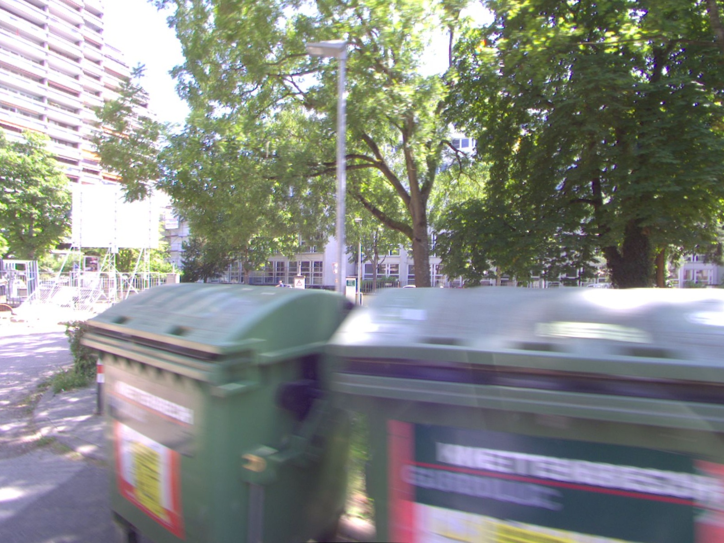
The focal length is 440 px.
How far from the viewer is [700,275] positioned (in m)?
61.7

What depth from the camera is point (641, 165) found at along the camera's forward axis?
1253 centimetres

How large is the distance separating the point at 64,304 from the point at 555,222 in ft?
76.6

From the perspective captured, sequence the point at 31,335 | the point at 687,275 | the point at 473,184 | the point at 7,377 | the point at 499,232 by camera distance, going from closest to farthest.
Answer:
the point at 7,377
the point at 31,335
the point at 499,232
the point at 473,184
the point at 687,275

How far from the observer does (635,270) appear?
577 inches

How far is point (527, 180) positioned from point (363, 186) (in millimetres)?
6486

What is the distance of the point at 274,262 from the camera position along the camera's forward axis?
56.6 metres

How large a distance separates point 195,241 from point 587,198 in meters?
44.3

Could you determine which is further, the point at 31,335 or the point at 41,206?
the point at 41,206

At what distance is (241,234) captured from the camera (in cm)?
1463

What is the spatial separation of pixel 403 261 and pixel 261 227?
39.9 meters

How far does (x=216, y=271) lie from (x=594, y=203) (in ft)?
148

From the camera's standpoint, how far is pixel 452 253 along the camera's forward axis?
18.3m

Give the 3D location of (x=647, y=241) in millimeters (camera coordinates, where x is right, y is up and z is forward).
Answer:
(9197, 923, 14612)

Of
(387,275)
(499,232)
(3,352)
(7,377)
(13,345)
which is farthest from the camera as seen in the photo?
(387,275)

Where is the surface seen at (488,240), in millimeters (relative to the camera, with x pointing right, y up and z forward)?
(5105, 1227, 18214)

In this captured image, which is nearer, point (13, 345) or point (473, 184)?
point (13, 345)

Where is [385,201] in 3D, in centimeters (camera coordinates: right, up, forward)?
(76, 218, 1451)

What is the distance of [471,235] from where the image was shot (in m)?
15.5

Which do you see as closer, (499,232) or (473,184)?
(499,232)

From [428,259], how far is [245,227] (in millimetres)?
6140

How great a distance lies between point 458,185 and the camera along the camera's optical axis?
65.2 ft

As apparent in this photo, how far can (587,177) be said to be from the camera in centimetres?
1516
